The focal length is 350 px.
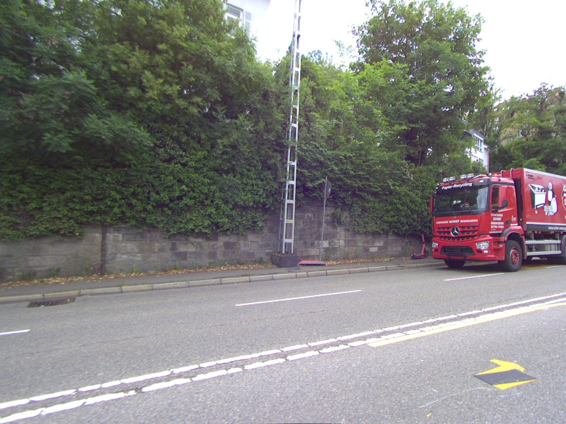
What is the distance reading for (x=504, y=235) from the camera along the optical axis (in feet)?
37.3

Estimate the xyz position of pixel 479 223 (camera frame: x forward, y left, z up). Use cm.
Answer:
(1162, -680, -39)

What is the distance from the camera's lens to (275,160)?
1153cm

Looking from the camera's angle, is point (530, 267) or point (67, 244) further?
point (530, 267)

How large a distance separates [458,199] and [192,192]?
33.7 ft

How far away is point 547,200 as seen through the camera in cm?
1286

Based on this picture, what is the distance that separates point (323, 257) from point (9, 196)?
30.6 feet

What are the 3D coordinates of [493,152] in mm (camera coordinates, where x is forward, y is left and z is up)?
(54014, -33953, 9284)

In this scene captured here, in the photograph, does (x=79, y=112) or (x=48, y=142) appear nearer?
(x=48, y=142)

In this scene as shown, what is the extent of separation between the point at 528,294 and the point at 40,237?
11481 millimetres

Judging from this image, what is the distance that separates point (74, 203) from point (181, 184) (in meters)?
2.66

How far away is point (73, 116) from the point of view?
356 inches

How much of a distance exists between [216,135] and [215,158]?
0.73 metres

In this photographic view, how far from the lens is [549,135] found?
42.6 m

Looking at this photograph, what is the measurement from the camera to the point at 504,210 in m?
11.5

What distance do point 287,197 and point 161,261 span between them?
4.54m

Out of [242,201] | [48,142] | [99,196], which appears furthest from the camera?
[242,201]

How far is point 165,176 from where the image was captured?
398 inches

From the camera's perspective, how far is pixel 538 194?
12459 mm

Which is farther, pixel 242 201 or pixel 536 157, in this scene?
pixel 536 157

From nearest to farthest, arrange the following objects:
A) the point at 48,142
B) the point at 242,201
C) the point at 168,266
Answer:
the point at 48,142
the point at 168,266
the point at 242,201

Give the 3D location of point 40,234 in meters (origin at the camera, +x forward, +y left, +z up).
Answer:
(9.24, 6.11, -0.56)

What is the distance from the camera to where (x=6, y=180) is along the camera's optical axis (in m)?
8.78
